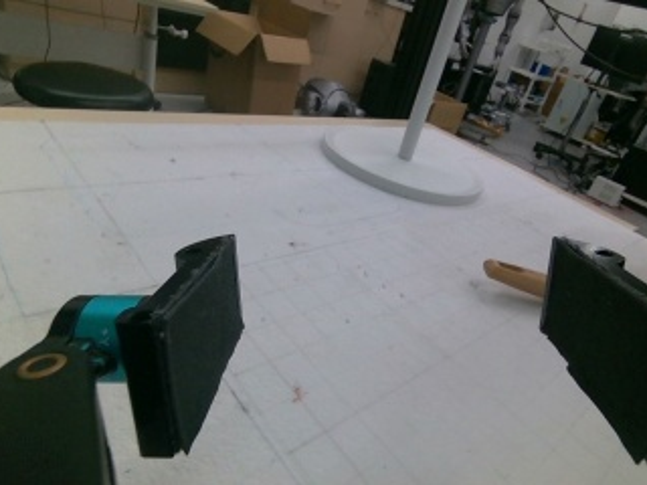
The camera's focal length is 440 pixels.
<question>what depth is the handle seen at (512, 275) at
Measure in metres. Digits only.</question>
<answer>0.324</answer>
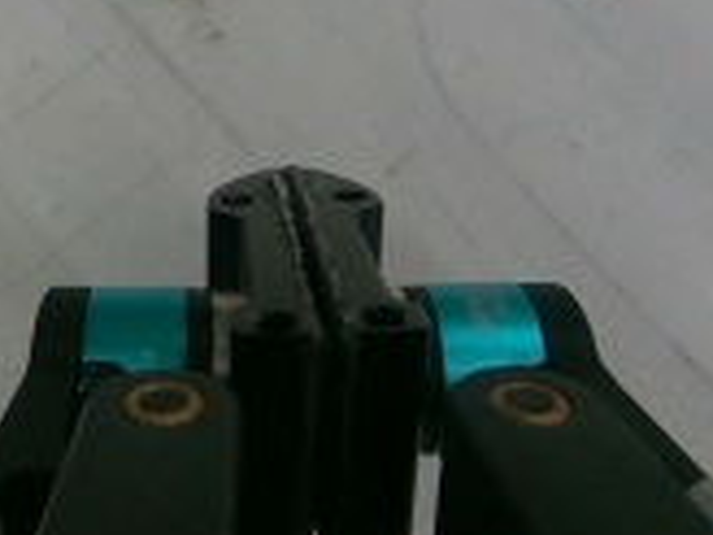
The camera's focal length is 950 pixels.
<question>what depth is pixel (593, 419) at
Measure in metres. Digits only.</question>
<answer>0.073</answer>
